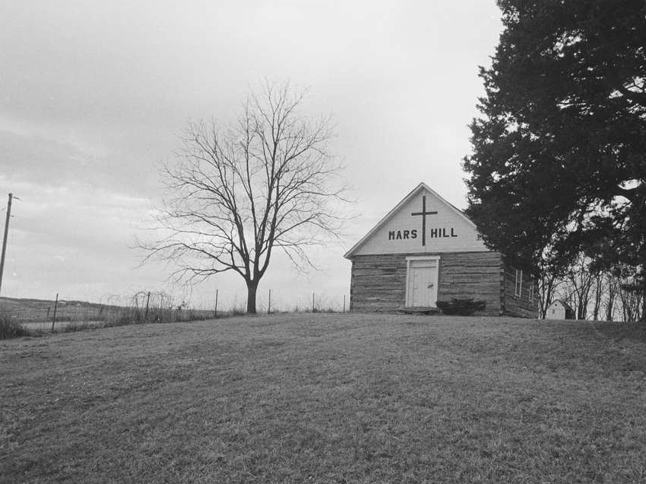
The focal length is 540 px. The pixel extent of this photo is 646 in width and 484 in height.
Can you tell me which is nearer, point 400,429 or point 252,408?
point 400,429

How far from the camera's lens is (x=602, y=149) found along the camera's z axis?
13257mm

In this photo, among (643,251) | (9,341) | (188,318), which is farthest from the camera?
(188,318)

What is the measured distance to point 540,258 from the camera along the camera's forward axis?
1590 cm

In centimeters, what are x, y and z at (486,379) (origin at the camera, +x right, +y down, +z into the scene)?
(328, 276, 1067)

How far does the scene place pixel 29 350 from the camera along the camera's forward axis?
57.9 feet

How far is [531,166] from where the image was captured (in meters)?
14.7

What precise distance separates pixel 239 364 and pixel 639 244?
10.2 meters

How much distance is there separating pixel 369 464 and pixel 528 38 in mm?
12105

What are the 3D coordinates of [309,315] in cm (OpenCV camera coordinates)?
(-67, 369, 2721)

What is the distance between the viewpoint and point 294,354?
46.5 ft

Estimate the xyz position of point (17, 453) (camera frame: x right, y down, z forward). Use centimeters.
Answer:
(-467, 325, 846)

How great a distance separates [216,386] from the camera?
11339 millimetres

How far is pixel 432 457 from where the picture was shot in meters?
7.17

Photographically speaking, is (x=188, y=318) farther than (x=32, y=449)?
Yes

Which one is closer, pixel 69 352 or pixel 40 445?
pixel 40 445

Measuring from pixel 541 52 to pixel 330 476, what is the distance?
1260 cm

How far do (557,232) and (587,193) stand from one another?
1.59 meters

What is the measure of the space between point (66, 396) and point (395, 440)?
7169mm

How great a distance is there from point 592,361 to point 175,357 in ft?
34.7

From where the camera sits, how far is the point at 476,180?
16.6m

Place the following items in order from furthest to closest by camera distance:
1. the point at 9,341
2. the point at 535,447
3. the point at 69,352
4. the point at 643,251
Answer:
the point at 9,341 → the point at 69,352 → the point at 643,251 → the point at 535,447

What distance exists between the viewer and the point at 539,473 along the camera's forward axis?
6.66m
